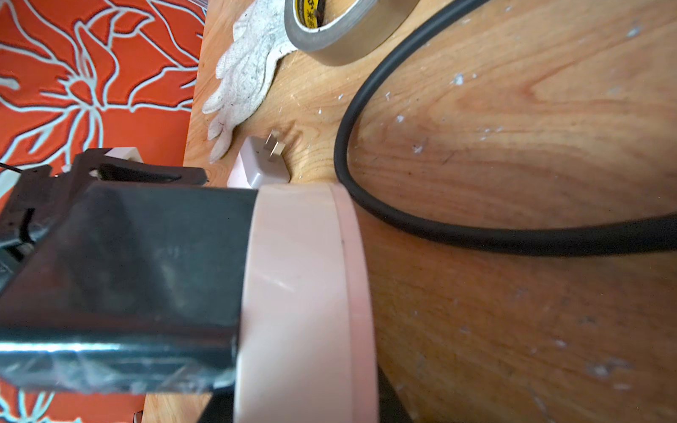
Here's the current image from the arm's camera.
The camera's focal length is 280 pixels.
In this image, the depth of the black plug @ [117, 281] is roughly 69 mm.
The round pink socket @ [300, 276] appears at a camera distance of 74 mm.
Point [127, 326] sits 63 mm from the camera.
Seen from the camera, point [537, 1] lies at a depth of 100 mm.
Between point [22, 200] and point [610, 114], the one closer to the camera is point [610, 114].
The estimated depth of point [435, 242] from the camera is 116 mm.
